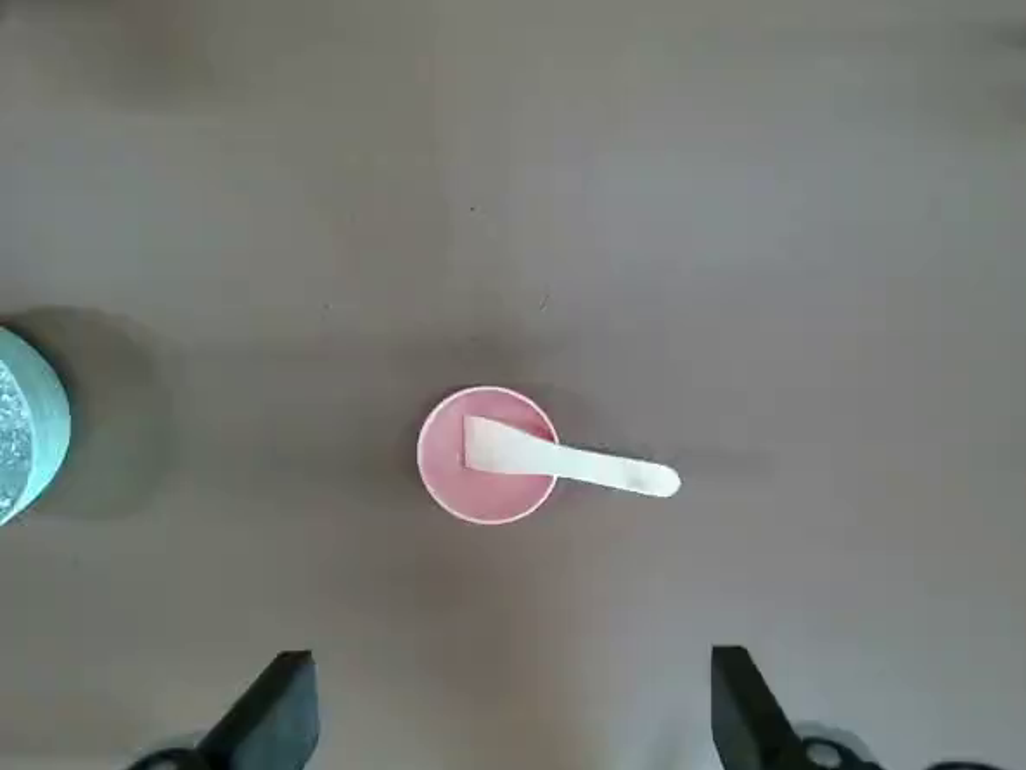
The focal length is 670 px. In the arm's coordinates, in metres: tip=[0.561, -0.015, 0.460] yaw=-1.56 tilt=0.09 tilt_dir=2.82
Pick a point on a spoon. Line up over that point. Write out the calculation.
Spoon: pixel (497, 449)
Going straight down, the gripper lands at: (563, 376)
Gap right in the picture ≈ -0.059 m
Gap up in the picture ≈ -0.061 m
Picture right, in the arm's axes = (cos(yaw), sin(yaw)) = (cos(-1.56), sin(-1.56)) = (0.011, -1.000)
Picture up, in the arm's axes = (-sin(yaw), cos(yaw)) = (1.000, 0.011)
Move = gap right × picture right + gap up × picture up = -0.059 × (0.011, -1.000) + (-0.061) × (1.000, 0.011) = (-0.062, 0.058) m
Target = tip + move = (0.561, -0.015) + (-0.062, 0.058) = (0.499, 0.043) m
Distance to move = √((-0.062)² + 0.058²) = 0.085 m
Lined up before the move (within 0.02 m)? 0.085 ≥ 0.02, so no
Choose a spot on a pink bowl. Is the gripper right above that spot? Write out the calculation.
Pink bowl: pixel (478, 497)
Going straight down, the gripper lands at: (563, 376)
Gap right in the picture ≈ -0.075 m
Gap up in the picture ≈ -0.103 m
Picture right, in the arm's axes = (cos(yaw), sin(yaw)) = (cos(-1.56), sin(-1.56)) = (0.011, -1.000)
Picture up, in the arm's axes = (-sin(yaw), cos(yaw)) = (1.000, 0.011)
Move = gap right × picture right + gap up × picture up = -0.075 × (0.011, -1.000) + (-0.103) × (1.000, 0.011) = (-0.104, 0.074) m
Target = tip + move = (0.561, -0.015) + (-0.104, 0.074) = (0.457, 0.059) m
Distance to move = √((-0.104)² + 0.074²) = 0.128 m
Lined up (within 0.02 m)? 0.128 ≥ 0.02, so no
